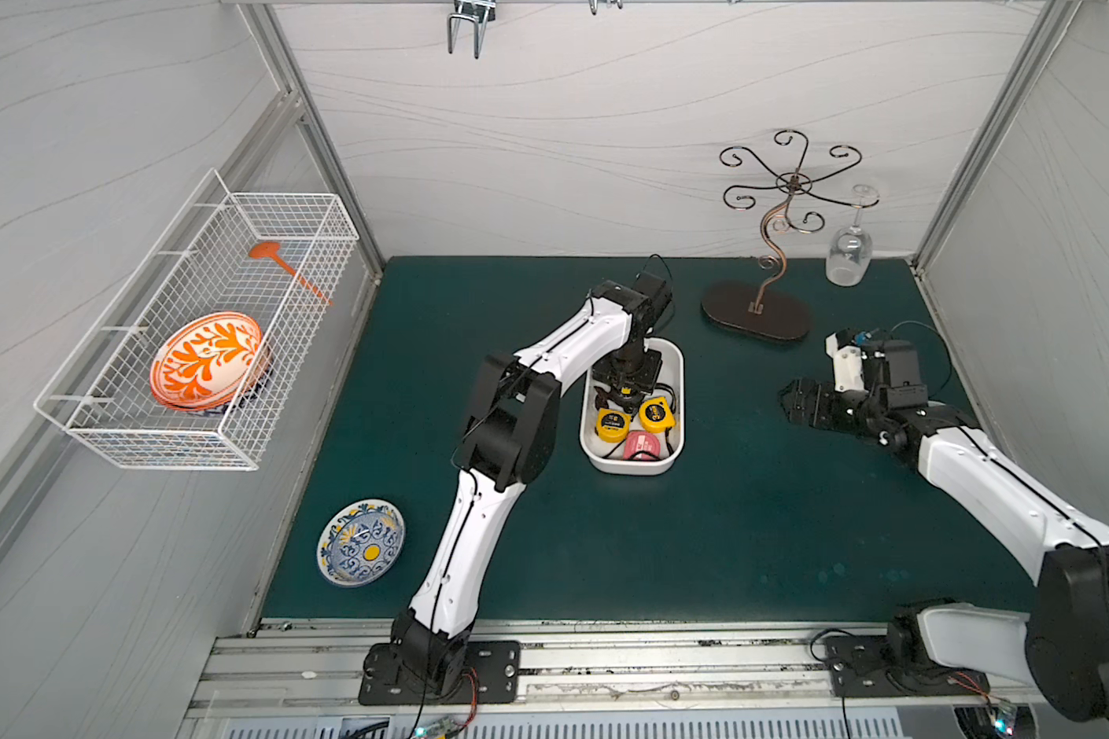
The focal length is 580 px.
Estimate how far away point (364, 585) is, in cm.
76.7
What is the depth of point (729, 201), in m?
0.869
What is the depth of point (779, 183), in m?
0.911
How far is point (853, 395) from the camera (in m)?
0.772
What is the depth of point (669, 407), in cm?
98.7
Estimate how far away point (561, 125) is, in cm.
103.1
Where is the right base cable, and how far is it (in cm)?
(817, 634), 76.3 cm
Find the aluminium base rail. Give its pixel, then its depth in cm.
(868, 657), 76.3 cm
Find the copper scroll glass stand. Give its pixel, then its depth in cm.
(735, 306), 113.6 cm
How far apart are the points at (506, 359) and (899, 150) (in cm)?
85.9
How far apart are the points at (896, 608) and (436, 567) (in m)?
0.545
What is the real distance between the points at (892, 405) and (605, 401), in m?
0.475
